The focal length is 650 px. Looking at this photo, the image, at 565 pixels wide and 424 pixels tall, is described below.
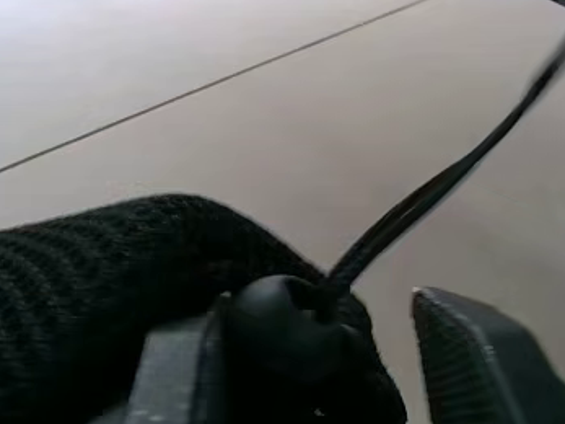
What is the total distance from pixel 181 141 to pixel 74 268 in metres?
0.180

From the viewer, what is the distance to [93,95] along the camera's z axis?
281 mm

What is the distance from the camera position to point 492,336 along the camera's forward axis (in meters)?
0.079

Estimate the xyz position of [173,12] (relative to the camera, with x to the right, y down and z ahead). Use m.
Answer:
(-0.062, -0.113, 0.373)

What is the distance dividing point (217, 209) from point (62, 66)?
0.217m

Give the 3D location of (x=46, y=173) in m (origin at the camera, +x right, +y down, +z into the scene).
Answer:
(-0.084, -0.014, 0.231)

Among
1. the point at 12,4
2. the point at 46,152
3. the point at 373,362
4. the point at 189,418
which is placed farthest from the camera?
the point at 12,4

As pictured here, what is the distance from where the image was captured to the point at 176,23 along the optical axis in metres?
0.362

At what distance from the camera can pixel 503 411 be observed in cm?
6.7

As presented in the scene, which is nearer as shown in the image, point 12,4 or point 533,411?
point 533,411

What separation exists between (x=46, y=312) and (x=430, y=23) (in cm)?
42.5

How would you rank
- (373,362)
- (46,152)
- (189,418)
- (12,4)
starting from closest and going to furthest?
(189,418), (373,362), (46,152), (12,4)

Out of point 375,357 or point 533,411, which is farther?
point 375,357

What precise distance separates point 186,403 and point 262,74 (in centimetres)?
28.4

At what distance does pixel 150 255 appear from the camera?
0.094 m

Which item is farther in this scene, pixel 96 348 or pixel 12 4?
pixel 12 4

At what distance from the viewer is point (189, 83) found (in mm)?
310

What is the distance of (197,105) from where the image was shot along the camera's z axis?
29.5 cm

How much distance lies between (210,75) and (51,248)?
0.763ft

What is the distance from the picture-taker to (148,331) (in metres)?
0.085

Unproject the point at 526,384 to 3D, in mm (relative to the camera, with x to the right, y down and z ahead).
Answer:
(27, 19, 70)

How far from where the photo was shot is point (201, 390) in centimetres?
6.9
